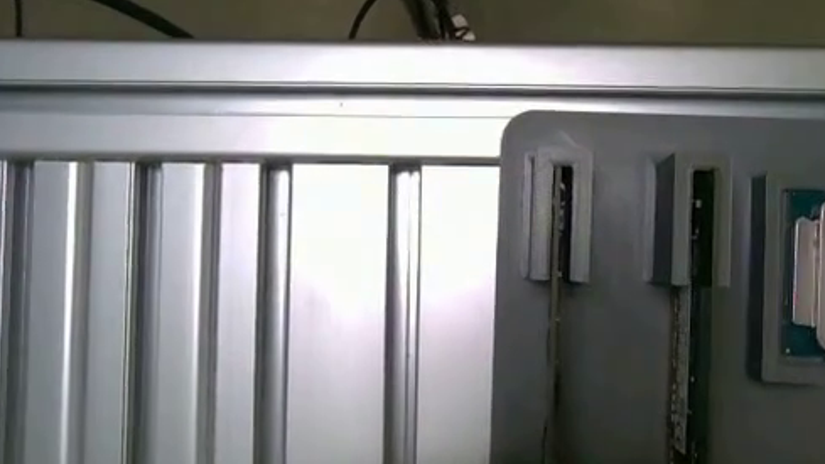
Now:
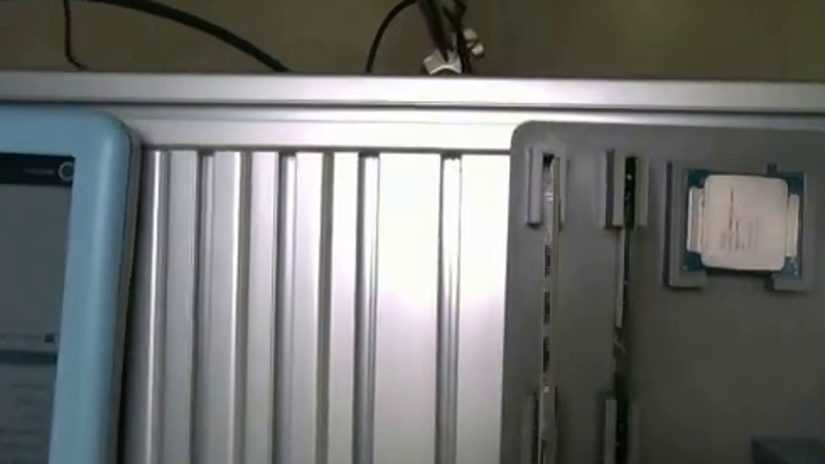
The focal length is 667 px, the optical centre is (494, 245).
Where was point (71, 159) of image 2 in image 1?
out of view
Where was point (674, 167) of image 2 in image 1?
[767, 186]
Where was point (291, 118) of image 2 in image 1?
[158, 110]
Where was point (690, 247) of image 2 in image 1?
[798, 317]
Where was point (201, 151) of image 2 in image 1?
[22, 160]
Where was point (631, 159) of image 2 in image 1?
[704, 174]
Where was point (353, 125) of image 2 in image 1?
[255, 121]
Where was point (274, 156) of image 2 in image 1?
[129, 167]
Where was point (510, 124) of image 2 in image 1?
[501, 117]
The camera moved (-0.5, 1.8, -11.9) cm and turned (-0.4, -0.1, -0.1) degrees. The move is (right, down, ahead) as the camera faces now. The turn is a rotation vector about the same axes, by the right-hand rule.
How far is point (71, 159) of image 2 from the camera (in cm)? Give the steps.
In image 1: out of view, so can't triangulate
Estimated depth ~ 28.9 cm
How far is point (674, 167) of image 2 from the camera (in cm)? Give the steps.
In image 1: (767, 186)
Lens distortion: small
Without the rotation = (767, 186) rotated by (0.4, 0.1, 0.1) degrees = (769, 182)
Parallax in x = 769 - 674 = 95 px
Pixels from centre = 769 - 494 = 275 px
Depth = (focal length * move right - pixels from centre * move ahead) / parallax = (667 * (-0.5) - 275 * (-11.9)) / 95 = (-333.5 - (-3272.5)) / 95 = 2939 / 95 = 30.9 cm
